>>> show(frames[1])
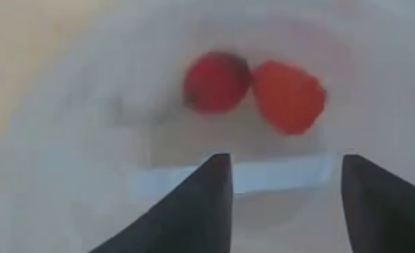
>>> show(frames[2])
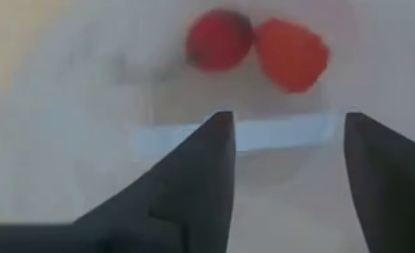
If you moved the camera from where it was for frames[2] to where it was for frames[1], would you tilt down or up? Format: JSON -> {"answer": "up"}
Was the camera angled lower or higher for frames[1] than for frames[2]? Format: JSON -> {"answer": "higher"}
